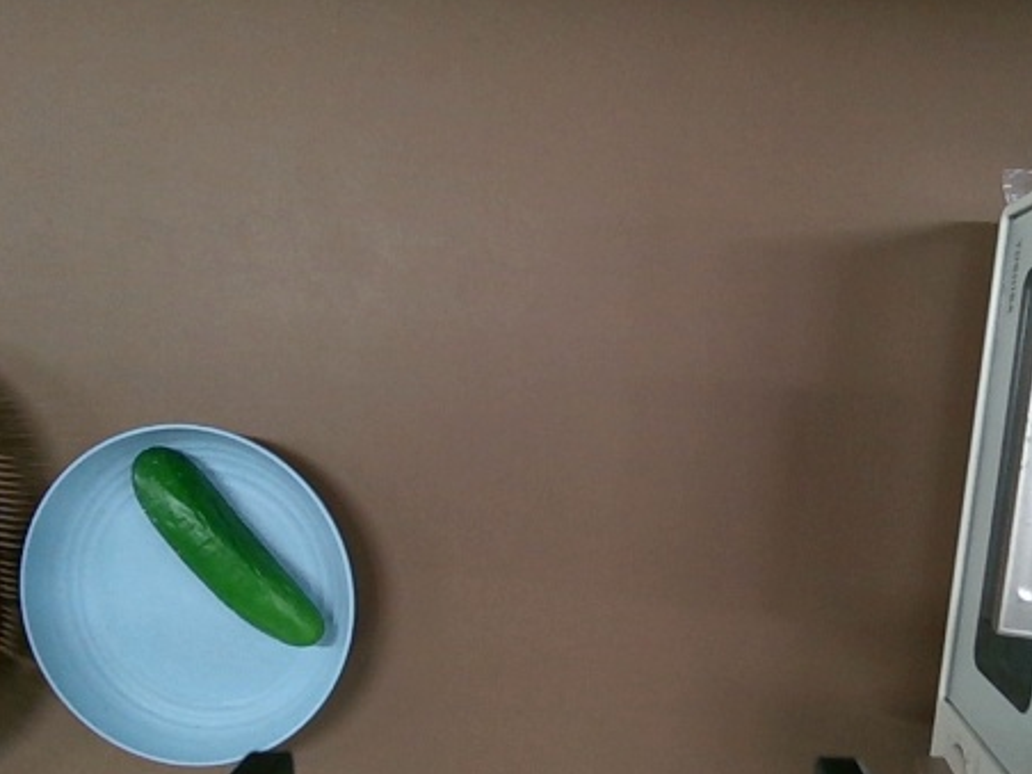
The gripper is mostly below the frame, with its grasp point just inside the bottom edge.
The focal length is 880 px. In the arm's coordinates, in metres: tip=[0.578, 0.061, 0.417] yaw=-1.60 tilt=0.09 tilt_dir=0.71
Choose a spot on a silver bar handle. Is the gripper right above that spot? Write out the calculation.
Silver bar handle: at (1030, 597)
Where the gripper would land: (654, 497)
Offset right in the picture ~ 0.168 m
Offset up in the picture ~ -0.024 m
Picture right, in the arm's axes = (cos(yaw), sin(yaw)) = (cos(-1.60), sin(-1.60)) = (-0.029, -1.000)
Picture up, in the arm's axes = (-sin(yaw), cos(yaw)) = (1.000, -0.029)
Move = offset right * picture right + offset up * picture up = 0.168 * (-0.029, -1.000) + (-0.024) * (1.000, -0.029) = (-0.029, -0.167) m
New position = tip + move = (0.578, 0.061) + (-0.029, -0.167) = (0.549, -0.106) m
Distance to move = sqrt((-0.029)**2 + (-0.167)**2) = 0.169 m
Lined up (within 0.02 m)? 0.169 >= 0.02, so no
